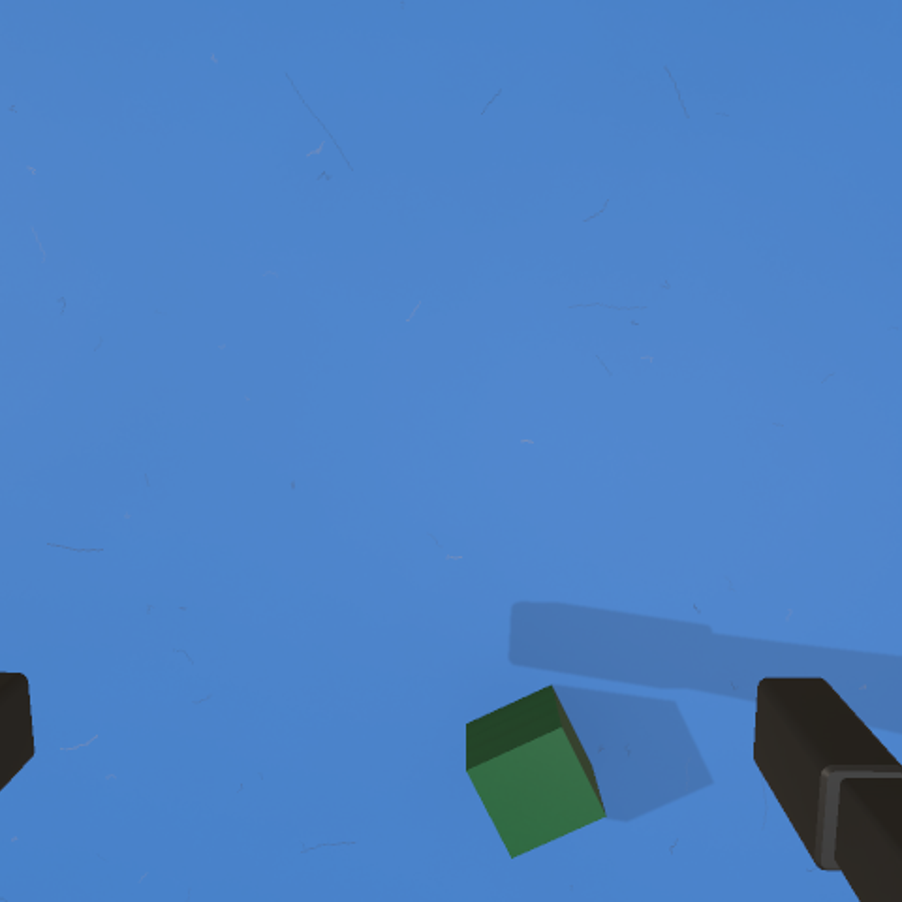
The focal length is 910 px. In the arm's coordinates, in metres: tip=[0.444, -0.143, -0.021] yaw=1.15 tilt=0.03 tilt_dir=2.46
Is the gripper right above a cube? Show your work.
Cube: at (532, 771)
Where the gripper would land: (415, 584)
Offset right in the picture ≈ 0.020 m
Offset up in the picture ≈ -0.028 m
Picture right, in the arm's axes = (cos(yaw), sin(yaw)) = (cos(1.15), sin(1.15)) = (0.408, 0.913)
Picture up, in the arm's axes = (-sin(yaw), cos(yaw)) = (-0.913, 0.408)
Move = offset right · picture right + offset up · picture up = 0.020 · (0.408, 0.913) + (-0.028) · (-0.913, 0.408) = (0.034, 0.007) m
Goal = tip + move = (0.444, -0.143) + (0.034, 0.007) = (0.478, -0.136) m
Length of the move = √(0.034² + 0.007²) = 0.035 m
Lined up (within 0.02 m)? 0.035 ≥ 0.02, so no
